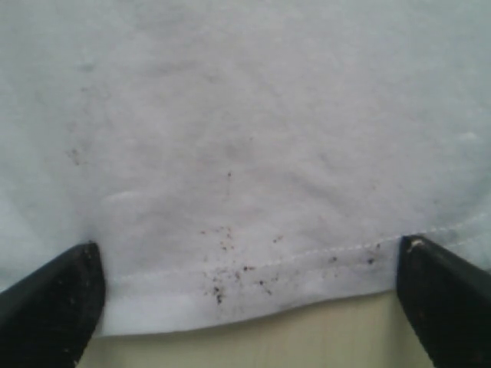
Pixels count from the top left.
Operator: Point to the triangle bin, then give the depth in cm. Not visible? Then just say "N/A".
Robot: N/A
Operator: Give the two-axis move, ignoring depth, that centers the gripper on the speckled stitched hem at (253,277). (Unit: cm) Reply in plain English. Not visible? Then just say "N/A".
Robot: 0.1 cm to the right and 0.5 cm down in the gripper's own frame.
